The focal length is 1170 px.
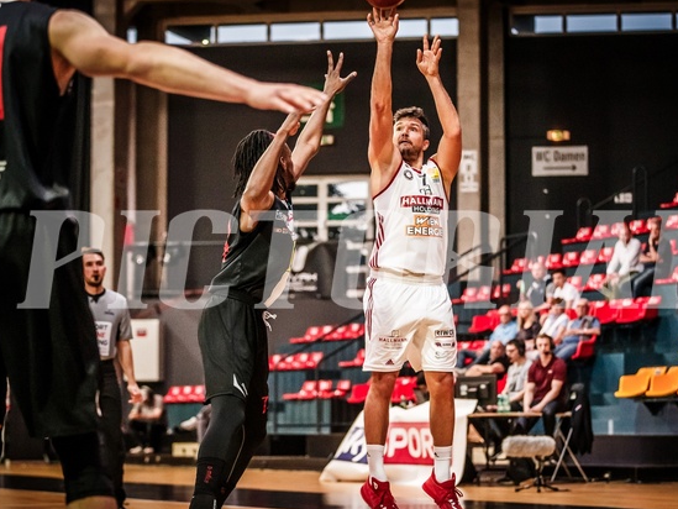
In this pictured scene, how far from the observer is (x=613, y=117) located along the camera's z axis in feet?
73.4

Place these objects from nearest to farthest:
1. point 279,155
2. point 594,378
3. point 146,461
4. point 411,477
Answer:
point 279,155
point 411,477
point 594,378
point 146,461

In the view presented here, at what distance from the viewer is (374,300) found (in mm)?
6374

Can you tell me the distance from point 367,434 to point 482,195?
15441 millimetres

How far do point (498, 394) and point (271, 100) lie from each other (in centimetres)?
1096

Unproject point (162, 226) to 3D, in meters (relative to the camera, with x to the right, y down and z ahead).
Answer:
(-3.45, -0.54, 23.05)

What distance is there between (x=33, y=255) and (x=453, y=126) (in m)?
3.70

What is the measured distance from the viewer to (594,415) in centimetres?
1406

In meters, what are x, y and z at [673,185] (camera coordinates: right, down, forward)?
(6.25, -1.28, 21.76)

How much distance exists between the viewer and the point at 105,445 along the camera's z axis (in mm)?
3201

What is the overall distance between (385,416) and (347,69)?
693 inches

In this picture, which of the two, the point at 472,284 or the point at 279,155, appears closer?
the point at 279,155

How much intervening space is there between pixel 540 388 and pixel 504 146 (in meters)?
10.3

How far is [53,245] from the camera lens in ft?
10.2

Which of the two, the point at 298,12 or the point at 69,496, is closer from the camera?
the point at 69,496

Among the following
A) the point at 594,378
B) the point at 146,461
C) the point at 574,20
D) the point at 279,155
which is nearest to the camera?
the point at 279,155

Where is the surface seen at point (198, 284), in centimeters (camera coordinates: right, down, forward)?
(-259, 56, 2172)

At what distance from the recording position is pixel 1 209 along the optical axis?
3051mm

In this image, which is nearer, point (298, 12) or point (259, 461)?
point (259, 461)

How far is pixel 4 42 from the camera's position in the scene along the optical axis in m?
3.08

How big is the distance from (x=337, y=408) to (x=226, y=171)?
7.48m

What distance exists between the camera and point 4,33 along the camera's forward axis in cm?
309

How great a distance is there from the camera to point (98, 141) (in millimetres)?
21861
